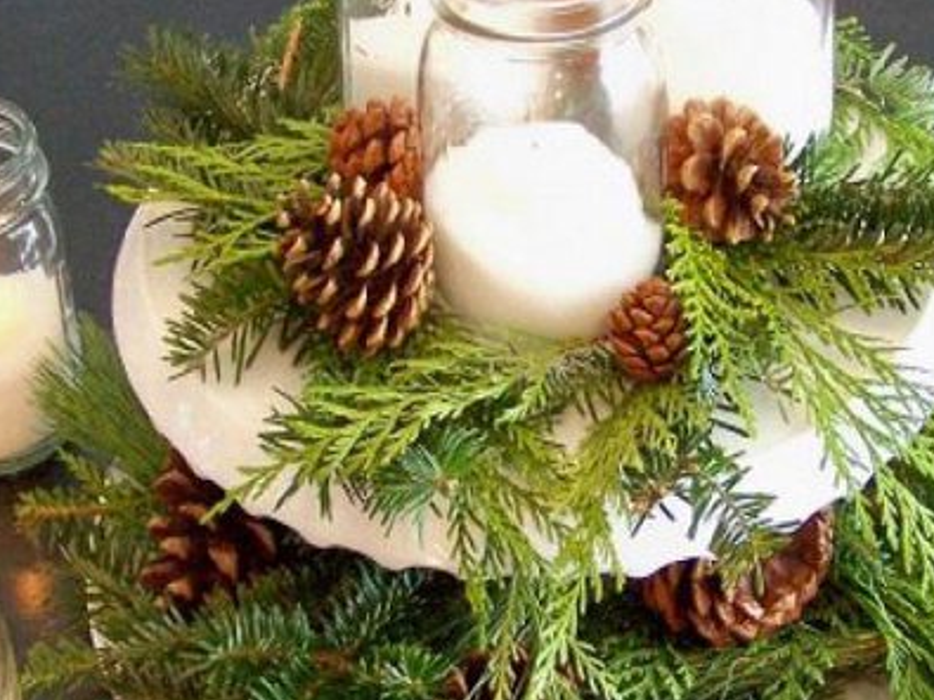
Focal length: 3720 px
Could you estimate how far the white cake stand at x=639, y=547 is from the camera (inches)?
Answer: 49.2
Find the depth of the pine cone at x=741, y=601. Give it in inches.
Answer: 51.3
